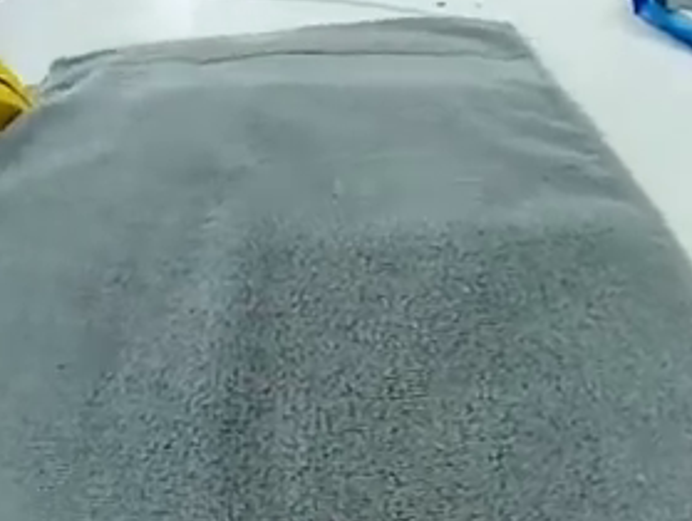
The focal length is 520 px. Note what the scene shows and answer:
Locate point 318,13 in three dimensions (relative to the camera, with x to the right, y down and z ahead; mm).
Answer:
(-23, -195, 381)

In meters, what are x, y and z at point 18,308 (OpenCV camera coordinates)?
(-0.121, 0.015, 0.166)

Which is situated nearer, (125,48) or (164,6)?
(125,48)

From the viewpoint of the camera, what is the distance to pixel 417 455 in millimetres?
129

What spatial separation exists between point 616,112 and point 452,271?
0.19m

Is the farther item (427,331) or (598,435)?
(427,331)

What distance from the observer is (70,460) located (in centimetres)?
12.6

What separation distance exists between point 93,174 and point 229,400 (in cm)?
14.3

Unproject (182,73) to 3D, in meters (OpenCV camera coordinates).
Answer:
(-0.102, -0.118, 0.301)

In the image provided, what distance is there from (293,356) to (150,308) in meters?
0.05

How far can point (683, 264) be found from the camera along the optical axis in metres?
0.18

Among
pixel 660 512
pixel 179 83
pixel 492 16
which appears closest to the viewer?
pixel 660 512

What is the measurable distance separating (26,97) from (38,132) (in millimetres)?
43

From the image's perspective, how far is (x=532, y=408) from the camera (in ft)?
0.45

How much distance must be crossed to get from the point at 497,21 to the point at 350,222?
0.920 feet

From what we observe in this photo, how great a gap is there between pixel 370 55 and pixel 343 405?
23.9cm

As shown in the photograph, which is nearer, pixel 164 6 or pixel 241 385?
pixel 241 385

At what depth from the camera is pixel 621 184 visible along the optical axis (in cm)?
22.0

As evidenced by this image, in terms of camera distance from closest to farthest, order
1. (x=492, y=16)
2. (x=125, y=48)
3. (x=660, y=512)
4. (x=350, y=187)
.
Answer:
(x=660, y=512)
(x=350, y=187)
(x=125, y=48)
(x=492, y=16)

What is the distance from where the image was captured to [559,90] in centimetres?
28.5

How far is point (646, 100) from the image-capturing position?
0.969ft

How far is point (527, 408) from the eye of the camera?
0.14 meters

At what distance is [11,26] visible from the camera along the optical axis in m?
0.47
